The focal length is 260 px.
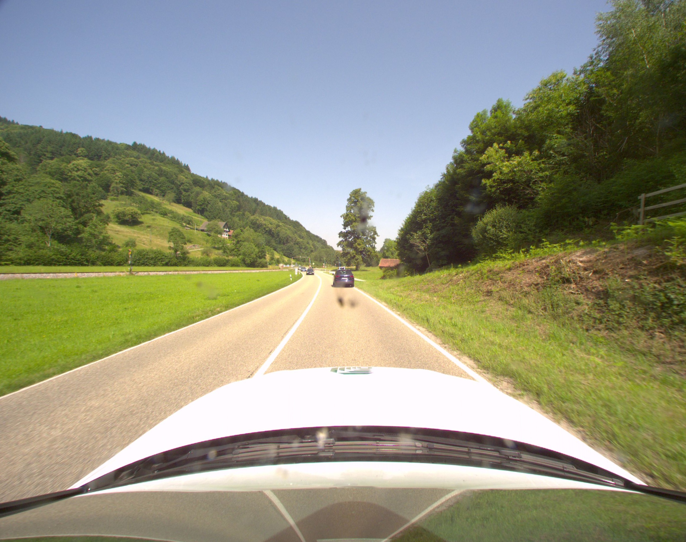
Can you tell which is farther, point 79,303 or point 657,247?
point 79,303

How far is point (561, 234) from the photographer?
1242 centimetres

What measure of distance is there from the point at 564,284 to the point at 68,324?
58.7 feet

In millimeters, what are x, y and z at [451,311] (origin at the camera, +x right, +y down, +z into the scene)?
(3215, 1288, 7984)

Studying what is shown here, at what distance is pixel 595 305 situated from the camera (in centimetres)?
578

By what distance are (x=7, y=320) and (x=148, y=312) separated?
4.83 meters

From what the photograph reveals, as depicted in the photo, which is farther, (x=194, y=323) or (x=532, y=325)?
(x=194, y=323)

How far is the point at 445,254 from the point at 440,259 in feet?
5.88

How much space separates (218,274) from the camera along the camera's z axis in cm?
5814

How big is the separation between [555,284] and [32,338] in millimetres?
16574

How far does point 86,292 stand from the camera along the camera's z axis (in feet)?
69.3

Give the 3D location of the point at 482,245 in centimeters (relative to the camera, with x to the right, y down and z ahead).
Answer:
(890, -153, 1697)

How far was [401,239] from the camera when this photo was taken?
30.6 meters

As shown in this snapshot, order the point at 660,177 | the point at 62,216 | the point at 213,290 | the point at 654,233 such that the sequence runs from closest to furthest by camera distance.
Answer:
1. the point at 654,233
2. the point at 660,177
3. the point at 213,290
4. the point at 62,216

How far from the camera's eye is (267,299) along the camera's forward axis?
13871 millimetres

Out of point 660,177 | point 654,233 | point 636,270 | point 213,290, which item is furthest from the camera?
point 213,290

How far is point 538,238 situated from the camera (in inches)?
542

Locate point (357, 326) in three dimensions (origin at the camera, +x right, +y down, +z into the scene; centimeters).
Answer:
(28, 154, 697)

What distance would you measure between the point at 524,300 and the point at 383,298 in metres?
6.73

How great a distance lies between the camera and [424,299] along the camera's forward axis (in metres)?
10.7

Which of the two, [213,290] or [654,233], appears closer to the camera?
[654,233]

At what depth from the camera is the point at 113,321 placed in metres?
11.1

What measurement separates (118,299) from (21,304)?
419 cm
